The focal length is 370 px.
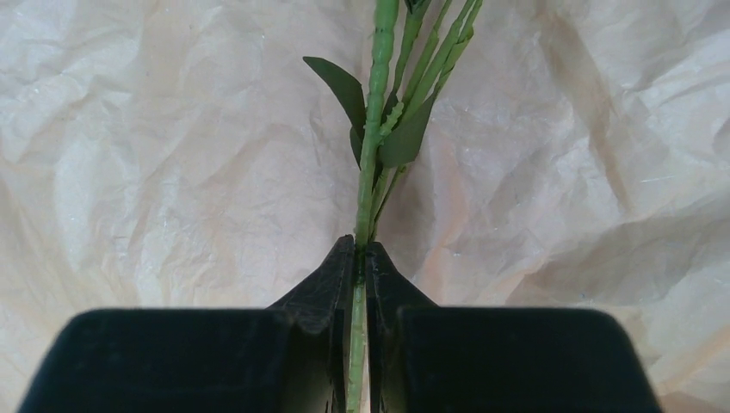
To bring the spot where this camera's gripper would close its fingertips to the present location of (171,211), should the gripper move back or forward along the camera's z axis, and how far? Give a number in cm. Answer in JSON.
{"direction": "forward", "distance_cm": 2.9}

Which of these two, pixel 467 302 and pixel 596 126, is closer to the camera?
pixel 596 126

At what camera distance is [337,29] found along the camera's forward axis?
0.14 metres

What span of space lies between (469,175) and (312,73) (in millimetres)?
73

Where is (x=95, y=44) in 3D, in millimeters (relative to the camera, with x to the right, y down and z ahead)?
(-114, -69, 155)

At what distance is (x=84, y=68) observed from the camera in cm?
15.8

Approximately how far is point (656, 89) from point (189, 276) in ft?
0.68

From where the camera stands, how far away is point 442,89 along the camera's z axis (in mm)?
132

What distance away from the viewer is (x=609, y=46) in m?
0.11

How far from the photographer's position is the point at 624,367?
1.25 inches

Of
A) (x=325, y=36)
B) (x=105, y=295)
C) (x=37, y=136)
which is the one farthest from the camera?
(x=105, y=295)

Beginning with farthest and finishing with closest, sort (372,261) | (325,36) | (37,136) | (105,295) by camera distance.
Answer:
1. (105,295)
2. (37,136)
3. (325,36)
4. (372,261)

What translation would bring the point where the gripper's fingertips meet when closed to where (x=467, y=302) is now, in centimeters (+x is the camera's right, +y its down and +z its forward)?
(4.6, 2.3, 0.9)

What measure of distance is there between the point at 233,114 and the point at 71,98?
0.07 metres

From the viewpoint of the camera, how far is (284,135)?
0.513ft

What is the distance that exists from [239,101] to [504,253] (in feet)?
0.41

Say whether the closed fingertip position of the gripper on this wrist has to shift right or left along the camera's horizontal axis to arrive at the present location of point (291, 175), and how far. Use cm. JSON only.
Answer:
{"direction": "left", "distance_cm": 3.0}

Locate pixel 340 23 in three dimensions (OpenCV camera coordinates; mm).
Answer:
(-10, -68, 137)

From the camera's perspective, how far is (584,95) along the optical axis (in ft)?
0.40

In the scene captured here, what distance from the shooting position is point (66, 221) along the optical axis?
187mm

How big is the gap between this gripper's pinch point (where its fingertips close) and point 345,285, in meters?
0.05

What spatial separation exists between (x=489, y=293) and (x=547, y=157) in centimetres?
6.0

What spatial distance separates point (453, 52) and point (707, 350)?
0.14 m

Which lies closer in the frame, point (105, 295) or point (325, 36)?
point (325, 36)

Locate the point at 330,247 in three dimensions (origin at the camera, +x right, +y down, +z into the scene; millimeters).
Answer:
(-16, 18, 168)

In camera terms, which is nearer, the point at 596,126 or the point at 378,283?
the point at 378,283

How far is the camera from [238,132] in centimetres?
16.0
